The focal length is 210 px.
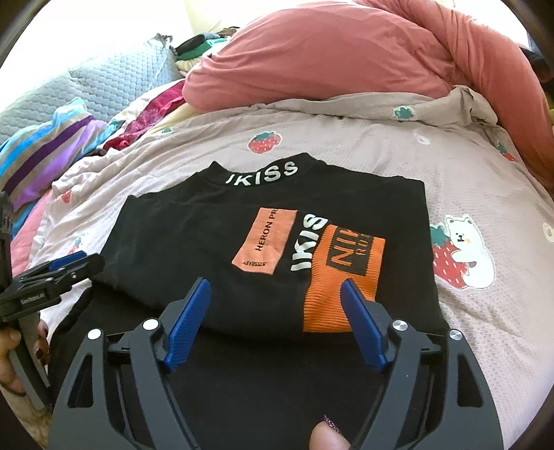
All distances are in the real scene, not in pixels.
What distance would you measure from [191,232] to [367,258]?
0.559 ft

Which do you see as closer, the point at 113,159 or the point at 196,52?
the point at 113,159

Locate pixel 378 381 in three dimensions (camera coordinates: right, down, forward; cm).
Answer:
(6.5, 10.0, 9.8)

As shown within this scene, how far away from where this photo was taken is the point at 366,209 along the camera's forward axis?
192 mm

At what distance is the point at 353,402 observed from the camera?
3.61 inches

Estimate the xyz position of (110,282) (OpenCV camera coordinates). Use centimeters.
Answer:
(-17.6, 6.1, 16.9)

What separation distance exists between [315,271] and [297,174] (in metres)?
0.14

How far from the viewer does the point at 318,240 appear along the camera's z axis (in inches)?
6.58

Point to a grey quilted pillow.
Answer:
[114, 75]

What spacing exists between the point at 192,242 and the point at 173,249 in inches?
0.84

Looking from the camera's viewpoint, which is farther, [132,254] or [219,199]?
[219,199]

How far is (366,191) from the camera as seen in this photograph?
20.5 centimetres

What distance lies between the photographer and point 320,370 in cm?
11.4

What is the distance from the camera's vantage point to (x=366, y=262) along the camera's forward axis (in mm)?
145

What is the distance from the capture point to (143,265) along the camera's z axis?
18.1 cm

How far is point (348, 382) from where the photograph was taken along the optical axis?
103 millimetres

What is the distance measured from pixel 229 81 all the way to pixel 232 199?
347mm

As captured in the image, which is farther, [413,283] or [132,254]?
[132,254]
